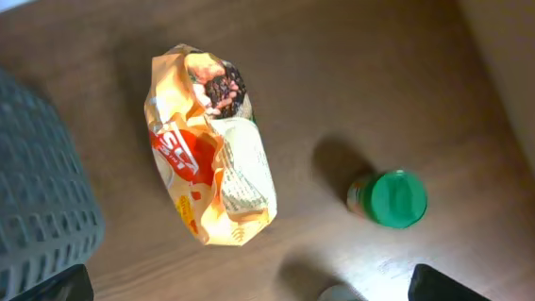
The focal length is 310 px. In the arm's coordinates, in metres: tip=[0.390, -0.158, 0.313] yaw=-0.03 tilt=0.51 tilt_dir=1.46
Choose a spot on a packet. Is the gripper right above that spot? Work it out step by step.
Packet: at (205, 138)
Where the gripper would land: (245, 224)
Gap right in the image ≈ -0.038 m
Gap up in the image ≈ 0.077 m
Image right, in the arm's axes = (cos(yaw), sin(yaw)) = (cos(-0.03), sin(-0.03)) = (1.000, -0.030)
Image up, in the arm's axes = (-sin(yaw), cos(yaw)) = (0.030, 1.000)
Move = gap right × image right + gap up × image up = -0.038 × (1.000, -0.030) + 0.077 × (0.030, 1.000) = (-0.036, 0.078) m
New position = tip + move = (0.390, -0.158) + (-0.036, 0.078) = (0.354, -0.080) m
Length of the move = √((-0.036)² + 0.078²) = 0.086 m
Lined up (within 0.02 m)? 0.086 ≥ 0.02, so no
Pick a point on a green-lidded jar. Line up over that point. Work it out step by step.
Green-lidded jar: at (387, 194)
Where the gripper would land: (245, 224)
Gap right in the image ≈ 0.157 m
Gap up in the image ≈ 0.027 m
Image right, in the arm's axes = (cos(yaw), sin(yaw)) = (cos(-0.03), sin(-0.03)) = (1.000, -0.030)
Image up, in the arm's axes = (-sin(yaw), cos(yaw)) = (0.030, 1.000)
Move = gap right × image right + gap up × image up = 0.157 × (1.000, -0.030) + 0.027 × (0.030, 1.000) = (0.158, 0.022) m
New position = tip + move = (0.390, -0.158) + (0.158, 0.022) = (0.548, -0.136) m
Length of the move = √(0.158² + 0.022²) = 0.160 m
Lined up to begin with (within 0.02 m)? 0.160 ≥ 0.02, so no
